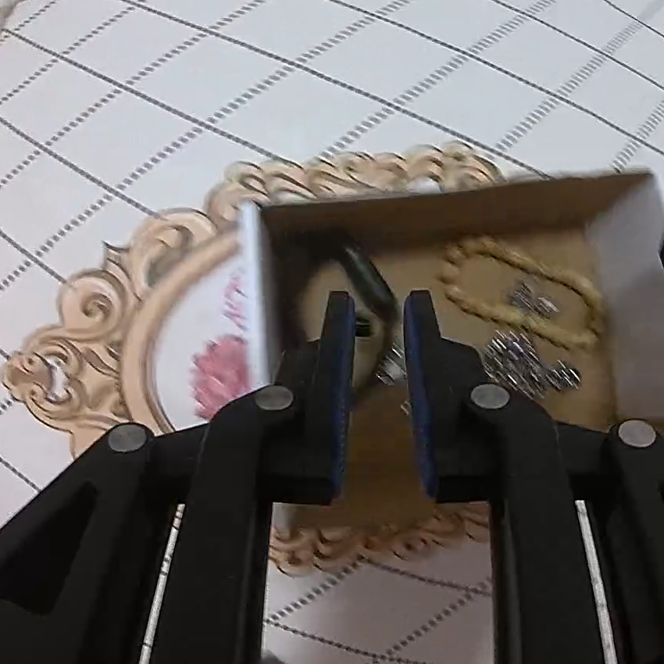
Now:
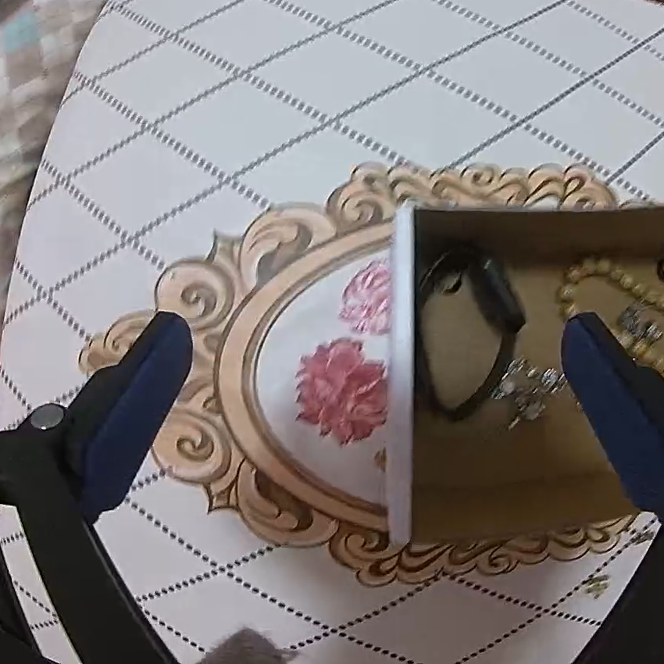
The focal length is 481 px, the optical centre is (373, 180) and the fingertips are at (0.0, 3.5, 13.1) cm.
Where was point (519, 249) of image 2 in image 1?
[395, 233]
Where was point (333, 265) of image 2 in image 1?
[215, 264]
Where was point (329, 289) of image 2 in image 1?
[214, 288]
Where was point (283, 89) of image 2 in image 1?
[162, 98]
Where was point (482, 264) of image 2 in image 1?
[347, 252]
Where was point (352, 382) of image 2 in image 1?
[241, 377]
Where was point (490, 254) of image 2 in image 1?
[358, 241]
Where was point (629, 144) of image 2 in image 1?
[515, 118]
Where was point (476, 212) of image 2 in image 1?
[335, 203]
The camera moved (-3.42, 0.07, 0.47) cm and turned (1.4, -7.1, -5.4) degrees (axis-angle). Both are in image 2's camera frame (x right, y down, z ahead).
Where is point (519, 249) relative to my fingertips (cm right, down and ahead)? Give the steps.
Match in image 1: (395, 233)
Lens distortion: too large to triangulate
Depth ≈ 20.8 cm
Right of the camera ≈ 6.6 cm
Down from the camera ≈ 3.1 cm
From the fingertips = (right, down, depth) - fingertips = (6.6, 3.1, 20.8) - (0.0, 3.5, 13.1) = (6.6, -0.4, 7.7) cm
If I closed now, would that point be between the fingertips? no
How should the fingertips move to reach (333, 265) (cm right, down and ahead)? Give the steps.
Match in image 1: (215, 264)
Lens distortion: too large to triangulate
Depth ≈ 22.8 cm
Right of the camera = (x - centre x) * depth / focal length = (333 - 373) * 22.8 / 481 = -1.9 cm
Down from the camera = (y - centre y) * depth / focal length = (265 - 180) * 22.8 / 481 = 4.0 cm
From the fingertips = (right, down, depth) - fingertips = (-1.9, 4.0, 22.8) - (0.0, 3.5, 13.1) = (-1.9, 0.5, 9.7) cm
If I closed now, would that point be between the fingertips? no
